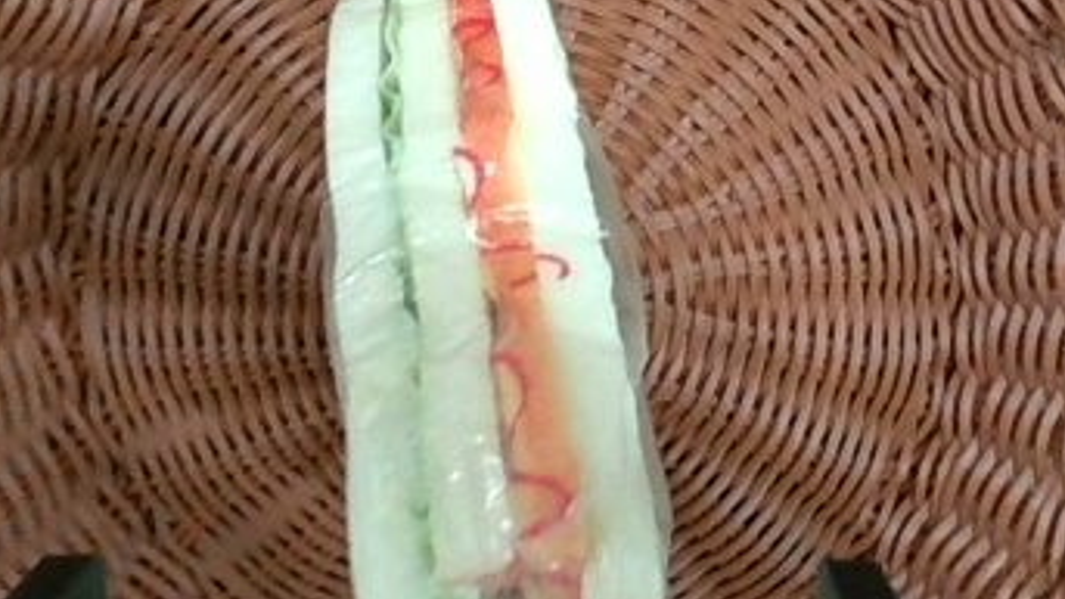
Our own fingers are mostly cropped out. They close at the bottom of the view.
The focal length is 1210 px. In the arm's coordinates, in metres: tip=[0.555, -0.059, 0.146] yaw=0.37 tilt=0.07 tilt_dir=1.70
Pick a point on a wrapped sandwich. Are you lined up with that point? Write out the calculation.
Wrapped sandwich: pixel (489, 352)
Where the gripper would land: (479, 520)
Error right in the picture ≈ 0.001 m
Error up in the picture ≈ 0.022 m
Picture right, in the arm's axes = (cos(yaw), sin(yaw)) = (cos(0.37), sin(0.37)) = (0.932, 0.362)
Picture up, in the arm's axes = (-sin(yaw), cos(yaw)) = (-0.362, 0.932)
Move = error right × picture right + error up × picture up = 0.001 × (0.932, 0.362) + 0.022 × (-0.362, 0.932) = (-0.007, 0.021) m
Target = tip + move = (0.555, -0.059) + (-0.007, 0.021) = (0.548, -0.038) m
Length of the move = √((-0.007)² + 0.021²) = 0.022 m
Lined up (within 0.02 m)? 0.022 ≥ 0.02, so no
